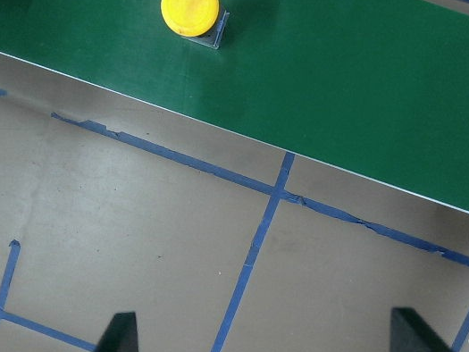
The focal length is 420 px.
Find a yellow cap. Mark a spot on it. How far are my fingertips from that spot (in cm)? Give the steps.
Where the fingertips would meet: pixel (261, 318), depth ≈ 16.0 cm
Yellow cap: pixel (189, 1), depth ≈ 29.1 cm
Forward = object depth - fingertip depth = 29.1 - 16.0 = 13.1 cm
Right of the fingertips ≈ -4.0 cm
Down from the fingertips ≈ -17.5 cm
Straight-line distance = √(forward² + right² + down²) = √(13.1² + (-4.0)² + (-17.5)²) = 22.2 cm
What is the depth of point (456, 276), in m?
0.434
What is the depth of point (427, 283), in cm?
43.8
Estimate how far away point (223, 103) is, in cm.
35.3
